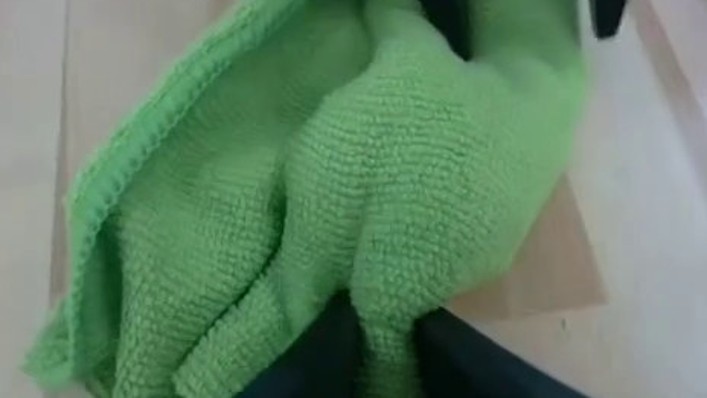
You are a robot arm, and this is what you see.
How far into the scene is the surface at <389, 317>, counting from the camera? -> 9.5 cm
The surface at <489, 159> is it farther from camera than the surface at <346, 363>? -> yes
How far is the surface at <346, 363> to the surface at <259, 173>? -> 5.8 cm
What's the depth to the surface at <371, 365>? -> 9.3 cm
